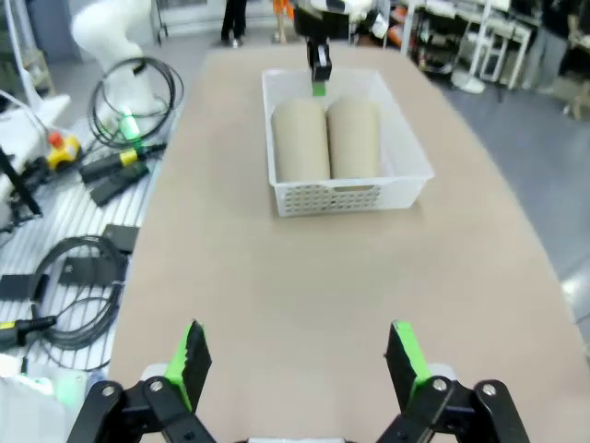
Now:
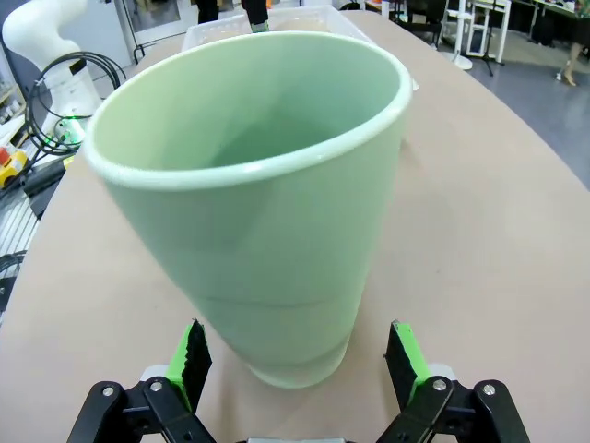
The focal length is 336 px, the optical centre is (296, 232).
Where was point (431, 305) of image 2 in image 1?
[422, 314]
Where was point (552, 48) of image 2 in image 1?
[564, 78]
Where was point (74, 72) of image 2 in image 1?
[135, 74]
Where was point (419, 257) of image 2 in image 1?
[419, 285]
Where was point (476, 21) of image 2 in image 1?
[493, 46]
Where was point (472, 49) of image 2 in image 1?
[486, 71]
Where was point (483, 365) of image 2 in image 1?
[447, 351]
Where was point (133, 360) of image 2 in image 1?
[246, 334]
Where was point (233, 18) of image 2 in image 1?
[299, 72]
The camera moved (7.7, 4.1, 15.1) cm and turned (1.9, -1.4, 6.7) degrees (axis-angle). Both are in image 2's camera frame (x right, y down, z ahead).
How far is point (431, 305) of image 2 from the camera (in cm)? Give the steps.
Same point in image 1: (422, 314)
Lens distortion: too large to triangulate
Depth by eye ≈ 20.3 cm
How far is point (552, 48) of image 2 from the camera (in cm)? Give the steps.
Same point in image 1: (564, 78)
Lens distortion: too large to triangulate
Depth by eye ≈ 320.3 cm
